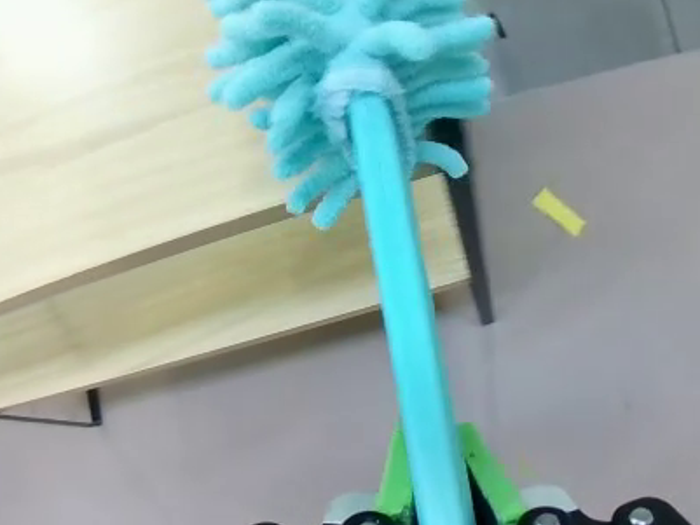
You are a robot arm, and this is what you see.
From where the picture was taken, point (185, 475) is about 560 mm away.
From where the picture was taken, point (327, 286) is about 403 mm away.
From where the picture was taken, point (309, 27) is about 147 mm away.
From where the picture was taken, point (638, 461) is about 474 mm away.
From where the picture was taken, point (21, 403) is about 438 mm away.
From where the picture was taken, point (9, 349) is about 452 mm away.
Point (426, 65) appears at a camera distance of 150 mm.
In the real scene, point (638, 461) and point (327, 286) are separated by 305 mm, point to point.
